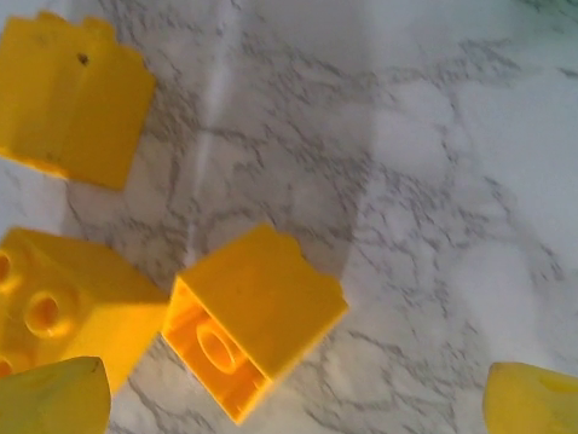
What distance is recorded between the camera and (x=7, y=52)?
129mm

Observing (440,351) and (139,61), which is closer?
(440,351)

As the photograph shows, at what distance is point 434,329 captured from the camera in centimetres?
12.3

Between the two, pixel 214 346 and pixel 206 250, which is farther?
pixel 206 250

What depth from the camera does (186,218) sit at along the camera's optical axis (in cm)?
14.3

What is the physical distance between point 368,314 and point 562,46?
0.091 m

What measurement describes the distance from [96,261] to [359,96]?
0.285 feet

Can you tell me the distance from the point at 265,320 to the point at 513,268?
0.065 metres

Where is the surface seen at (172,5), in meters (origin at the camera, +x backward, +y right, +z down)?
(-0.158, -0.039, -0.072)

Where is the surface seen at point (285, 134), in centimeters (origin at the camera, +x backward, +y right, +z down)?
(-14.1, -0.1, -2.4)

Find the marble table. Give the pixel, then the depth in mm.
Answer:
(487,150), 128 mm

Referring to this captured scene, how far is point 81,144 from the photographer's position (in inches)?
5.02

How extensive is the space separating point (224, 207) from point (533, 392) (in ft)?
0.304

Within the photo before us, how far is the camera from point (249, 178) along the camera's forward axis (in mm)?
141

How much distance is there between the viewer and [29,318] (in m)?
0.100

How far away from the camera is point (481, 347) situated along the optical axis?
120 millimetres

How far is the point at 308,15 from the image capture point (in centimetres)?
14.7

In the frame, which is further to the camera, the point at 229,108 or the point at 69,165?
the point at 229,108
